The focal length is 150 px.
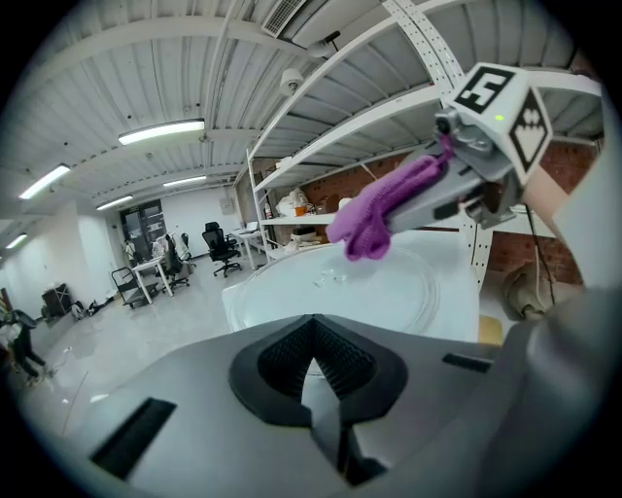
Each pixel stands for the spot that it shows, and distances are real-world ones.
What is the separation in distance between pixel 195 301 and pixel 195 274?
60.46 inches

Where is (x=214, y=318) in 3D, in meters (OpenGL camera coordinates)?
(-1.284, -0.975, -1.607)

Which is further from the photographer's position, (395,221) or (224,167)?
(224,167)

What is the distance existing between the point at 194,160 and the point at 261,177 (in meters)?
2.87

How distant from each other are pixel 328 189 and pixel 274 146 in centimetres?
79.8

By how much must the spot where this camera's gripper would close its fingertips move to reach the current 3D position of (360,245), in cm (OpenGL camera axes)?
(4.1, 5.3, -3.5)

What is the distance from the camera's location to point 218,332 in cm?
137.8

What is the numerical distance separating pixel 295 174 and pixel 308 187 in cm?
58.1

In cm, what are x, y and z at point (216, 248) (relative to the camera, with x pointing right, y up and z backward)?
(-214.8, -8.5, -296.3)

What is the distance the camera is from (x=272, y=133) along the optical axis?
1164 mm

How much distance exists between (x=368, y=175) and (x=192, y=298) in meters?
3.18

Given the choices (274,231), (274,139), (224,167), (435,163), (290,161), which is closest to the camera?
(435,163)

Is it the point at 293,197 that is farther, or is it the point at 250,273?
the point at 250,273

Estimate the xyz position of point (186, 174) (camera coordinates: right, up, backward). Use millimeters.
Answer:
(-3618, 2026, -3216)

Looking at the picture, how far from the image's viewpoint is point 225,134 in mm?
2172

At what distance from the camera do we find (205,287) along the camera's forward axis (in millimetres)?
2462

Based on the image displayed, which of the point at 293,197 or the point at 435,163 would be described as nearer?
the point at 435,163

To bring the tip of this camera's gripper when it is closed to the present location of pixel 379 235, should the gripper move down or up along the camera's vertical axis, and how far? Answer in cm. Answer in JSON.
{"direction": "up", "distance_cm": 6.3}

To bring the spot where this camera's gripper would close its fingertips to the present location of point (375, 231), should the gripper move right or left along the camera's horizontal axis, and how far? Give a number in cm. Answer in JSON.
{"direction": "right", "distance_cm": 5.6}

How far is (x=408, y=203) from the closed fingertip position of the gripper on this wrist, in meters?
0.13

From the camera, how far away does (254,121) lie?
7.070ft

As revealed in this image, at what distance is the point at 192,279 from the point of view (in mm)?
2888

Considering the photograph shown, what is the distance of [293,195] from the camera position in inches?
64.72

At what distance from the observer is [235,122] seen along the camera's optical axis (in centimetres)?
201.5

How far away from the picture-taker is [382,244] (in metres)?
0.15

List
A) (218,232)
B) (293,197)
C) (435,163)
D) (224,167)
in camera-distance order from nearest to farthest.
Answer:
(435,163) < (293,197) < (218,232) < (224,167)

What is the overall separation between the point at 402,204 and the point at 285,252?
5.323ft
